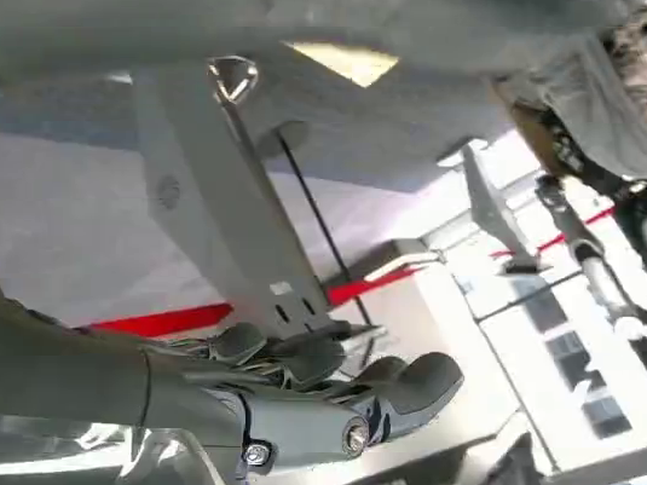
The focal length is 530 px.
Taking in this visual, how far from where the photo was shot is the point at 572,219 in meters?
2.014

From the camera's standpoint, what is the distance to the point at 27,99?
1608 mm

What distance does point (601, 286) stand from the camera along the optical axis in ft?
6.233

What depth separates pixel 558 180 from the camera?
2.106m

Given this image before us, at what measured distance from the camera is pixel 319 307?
134.7 cm
